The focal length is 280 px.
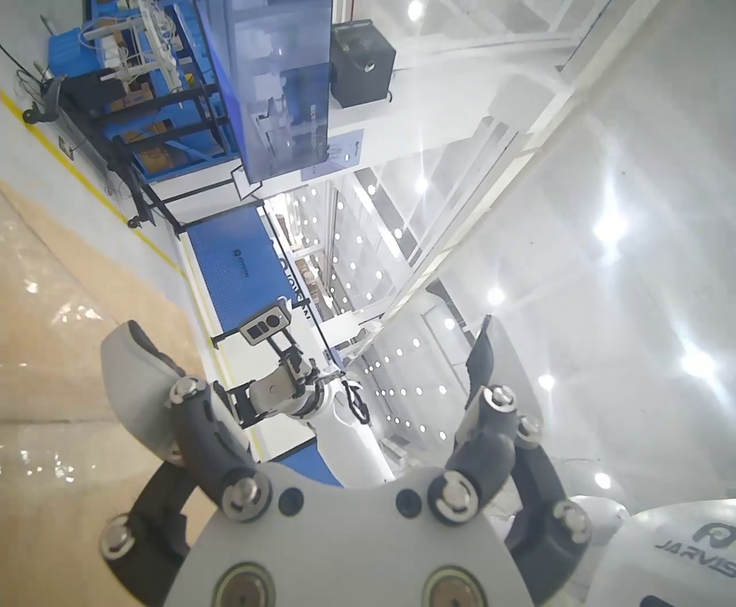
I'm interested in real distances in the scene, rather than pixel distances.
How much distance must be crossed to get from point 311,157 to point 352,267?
4254mm

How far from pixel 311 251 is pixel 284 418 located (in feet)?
13.927

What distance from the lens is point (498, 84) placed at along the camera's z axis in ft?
11.311

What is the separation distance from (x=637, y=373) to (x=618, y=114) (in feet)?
12.172

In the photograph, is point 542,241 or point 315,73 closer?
point 315,73

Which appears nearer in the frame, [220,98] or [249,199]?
[220,98]

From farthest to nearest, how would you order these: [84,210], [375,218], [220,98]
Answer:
[375,218] → [220,98] → [84,210]

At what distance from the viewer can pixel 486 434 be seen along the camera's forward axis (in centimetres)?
7.1

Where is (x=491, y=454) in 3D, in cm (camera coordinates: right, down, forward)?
(3.5, 3.6, 6.7)

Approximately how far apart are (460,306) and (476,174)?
254.0 cm

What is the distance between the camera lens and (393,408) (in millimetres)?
7189

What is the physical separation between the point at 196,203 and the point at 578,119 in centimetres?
556.7

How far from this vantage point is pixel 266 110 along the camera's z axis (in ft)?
6.523

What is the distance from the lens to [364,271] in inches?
268.34

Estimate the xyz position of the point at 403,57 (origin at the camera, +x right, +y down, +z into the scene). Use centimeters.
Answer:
(58.8, -285.1, 297.7)

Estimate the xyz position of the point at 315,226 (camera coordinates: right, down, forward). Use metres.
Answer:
(-0.817, -1.822, 6.125)

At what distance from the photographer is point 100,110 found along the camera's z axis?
1.646m

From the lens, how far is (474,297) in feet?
18.481

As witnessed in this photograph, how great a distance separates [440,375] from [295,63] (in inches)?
234.01

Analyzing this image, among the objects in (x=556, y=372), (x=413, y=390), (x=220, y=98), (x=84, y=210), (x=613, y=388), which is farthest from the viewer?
(x=413, y=390)

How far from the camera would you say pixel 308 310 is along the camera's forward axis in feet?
10.460

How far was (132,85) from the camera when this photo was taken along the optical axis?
5.879ft
